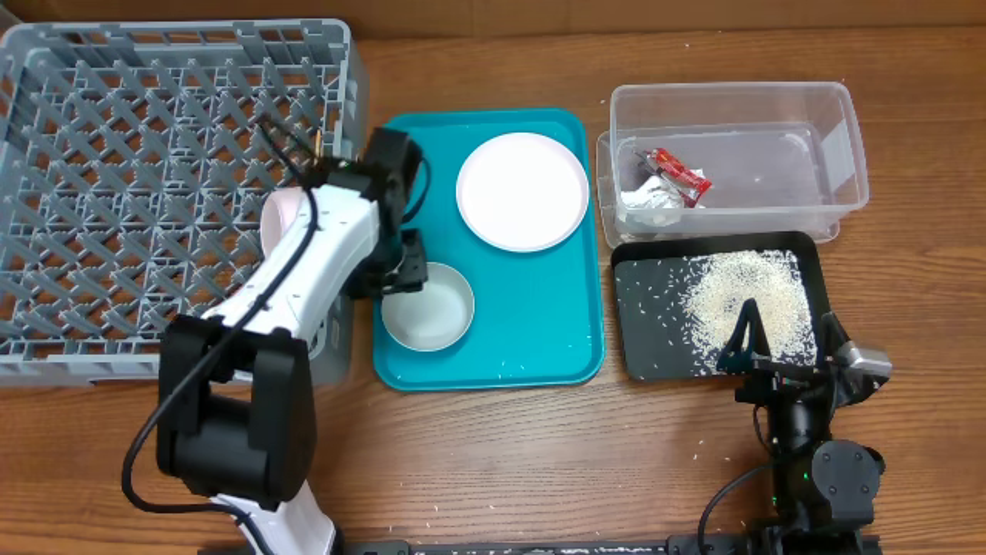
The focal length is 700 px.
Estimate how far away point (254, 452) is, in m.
0.471
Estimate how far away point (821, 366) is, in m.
0.753
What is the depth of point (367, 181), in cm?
60.7
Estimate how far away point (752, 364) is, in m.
0.672
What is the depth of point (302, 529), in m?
0.610
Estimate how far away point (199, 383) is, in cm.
45.8
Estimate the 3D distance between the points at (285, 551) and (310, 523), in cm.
3.5
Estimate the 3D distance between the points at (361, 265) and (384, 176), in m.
0.152
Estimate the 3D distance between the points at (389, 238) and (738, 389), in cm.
38.5
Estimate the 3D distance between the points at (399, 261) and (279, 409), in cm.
32.2
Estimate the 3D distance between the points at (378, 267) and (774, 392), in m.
0.414
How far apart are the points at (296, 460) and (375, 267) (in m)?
0.287
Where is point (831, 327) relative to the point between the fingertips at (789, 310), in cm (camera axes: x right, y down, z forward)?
4.5, 1.8, 0.2
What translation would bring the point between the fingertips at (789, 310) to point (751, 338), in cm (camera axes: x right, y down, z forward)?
-6.0, 2.5, -5.4
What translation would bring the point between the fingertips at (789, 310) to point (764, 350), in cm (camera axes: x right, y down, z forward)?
-5.0, 3.6, -6.2
